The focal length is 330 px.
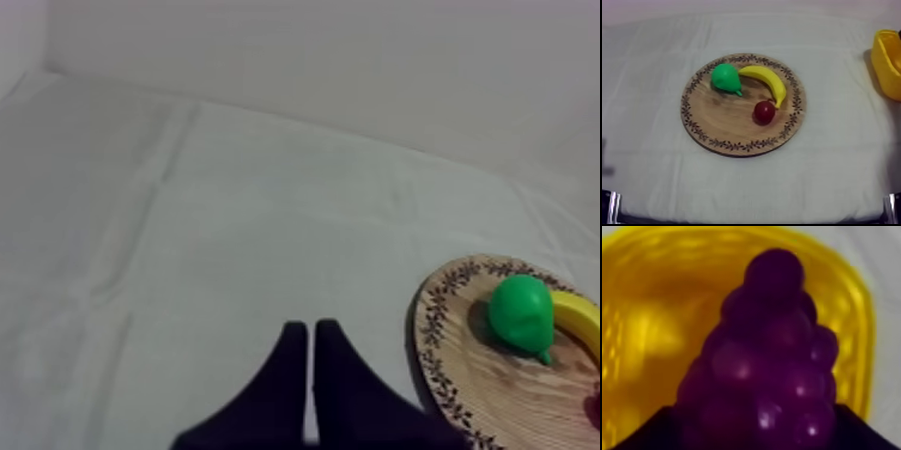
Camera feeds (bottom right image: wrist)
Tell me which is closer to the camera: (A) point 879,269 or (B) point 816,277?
(B) point 816,277

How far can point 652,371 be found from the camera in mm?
256

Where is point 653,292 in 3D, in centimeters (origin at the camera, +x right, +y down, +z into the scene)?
(-7.4, -3.5, 23.5)

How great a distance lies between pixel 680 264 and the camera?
0.211 metres

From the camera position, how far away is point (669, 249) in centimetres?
19.1

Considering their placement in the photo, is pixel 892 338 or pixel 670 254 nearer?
pixel 670 254

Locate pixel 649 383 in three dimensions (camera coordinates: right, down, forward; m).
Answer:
(-0.083, 0.037, 0.254)

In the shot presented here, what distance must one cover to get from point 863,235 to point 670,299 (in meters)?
0.207

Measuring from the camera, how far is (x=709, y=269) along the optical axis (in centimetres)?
22.4

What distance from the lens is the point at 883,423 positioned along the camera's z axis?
1.014 ft

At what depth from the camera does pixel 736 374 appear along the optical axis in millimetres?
99

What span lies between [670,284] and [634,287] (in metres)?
0.032

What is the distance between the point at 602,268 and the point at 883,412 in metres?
0.287

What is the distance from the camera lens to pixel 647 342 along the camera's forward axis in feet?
0.836

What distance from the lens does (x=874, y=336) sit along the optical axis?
0.311 m

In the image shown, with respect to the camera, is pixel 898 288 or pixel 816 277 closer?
pixel 816 277

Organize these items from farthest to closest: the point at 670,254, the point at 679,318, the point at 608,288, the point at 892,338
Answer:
the point at 892,338 > the point at 679,318 > the point at 670,254 > the point at 608,288

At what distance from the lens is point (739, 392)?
9.8cm

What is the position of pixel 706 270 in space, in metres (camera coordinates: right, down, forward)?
(-0.032, -0.048, 0.226)

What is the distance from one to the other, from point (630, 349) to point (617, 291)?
0.069 meters

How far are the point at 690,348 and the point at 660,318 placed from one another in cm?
3.5

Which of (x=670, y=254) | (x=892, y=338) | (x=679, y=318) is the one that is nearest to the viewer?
(x=670, y=254)
